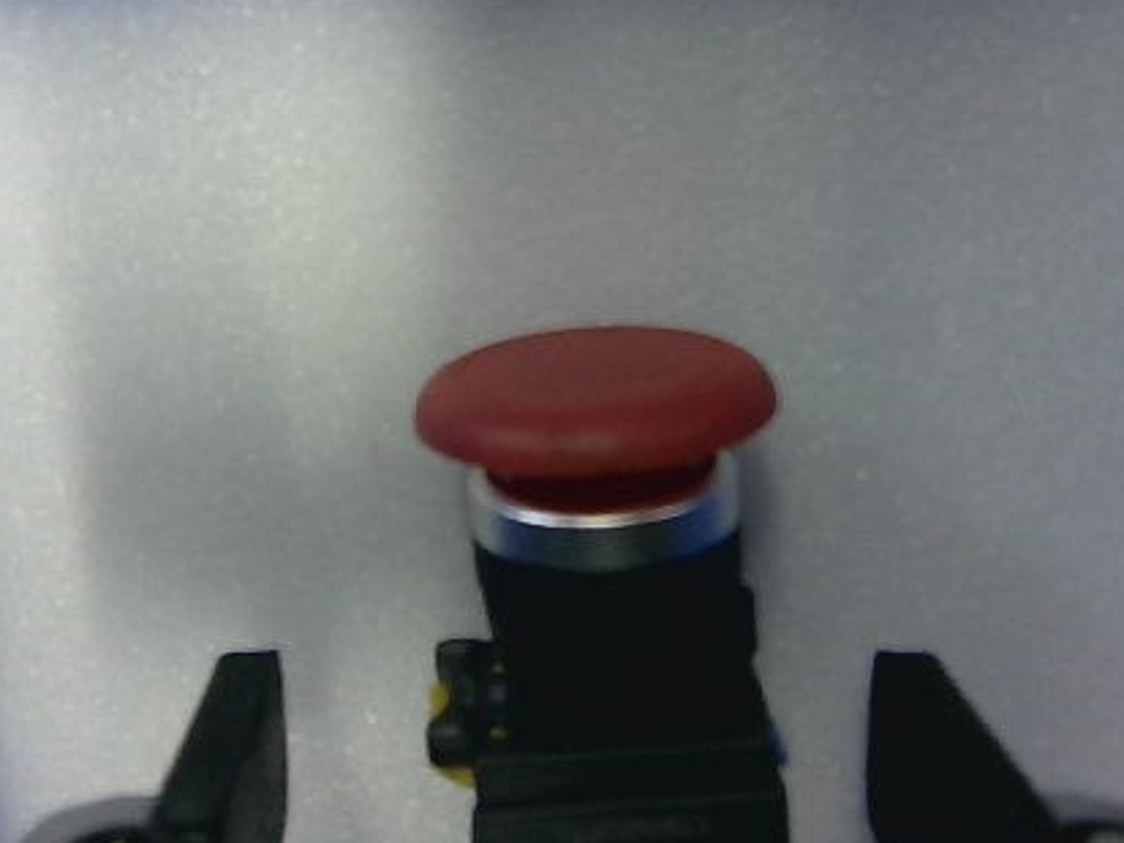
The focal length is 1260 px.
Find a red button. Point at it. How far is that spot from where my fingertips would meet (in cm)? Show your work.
Where the fingertips would meet: pixel (592, 702), depth ≈ 16.0 cm
Red button: pixel (605, 401), depth ≈ 12.4 cm
Forward = object depth - fingertip depth = 12.4 - 16.0 = -3.6 cm
Right of the fingertips ≈ -0.1 cm
Down from the fingertips ≈ -4.3 cm
Straight-line distance = √(forward² + right² + down²) = √((-3.6)² + (-0.1)² + (-4.3)²) = 5.6 cm
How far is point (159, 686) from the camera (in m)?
0.162
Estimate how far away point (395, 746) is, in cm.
16.2
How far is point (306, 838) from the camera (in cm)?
16.4
